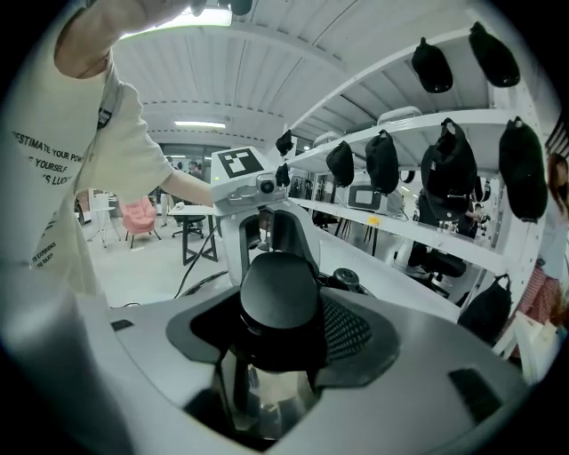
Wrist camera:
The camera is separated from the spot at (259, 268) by 0.101 m.
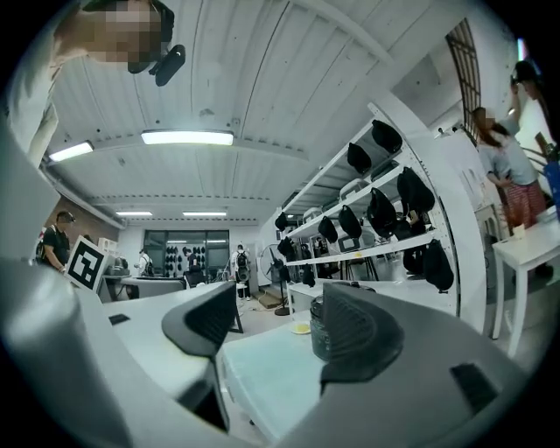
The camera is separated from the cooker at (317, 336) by 0.341 m.
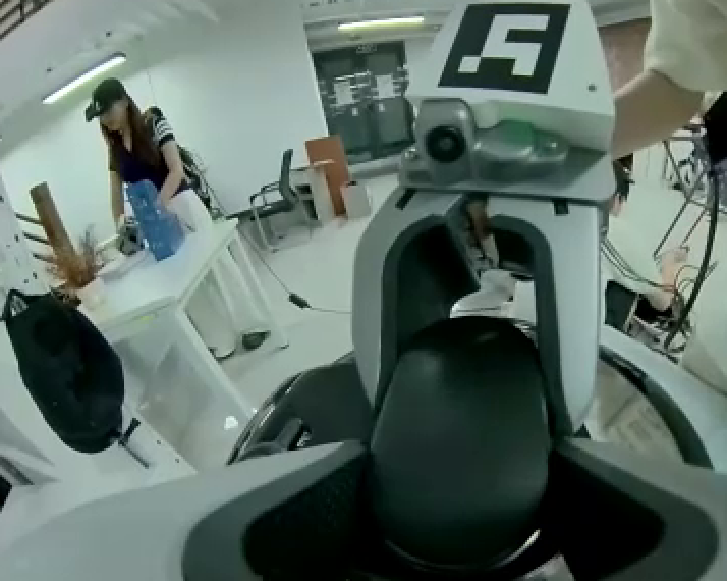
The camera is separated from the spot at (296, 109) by 3.695 m.
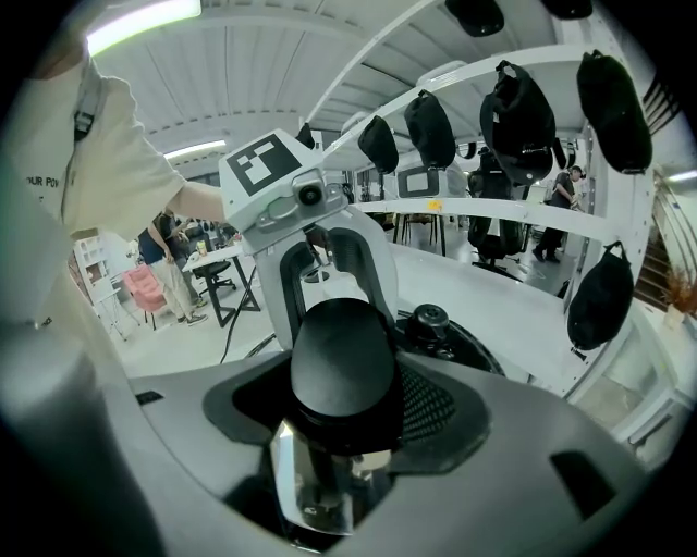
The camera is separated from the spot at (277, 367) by 0.072 m.
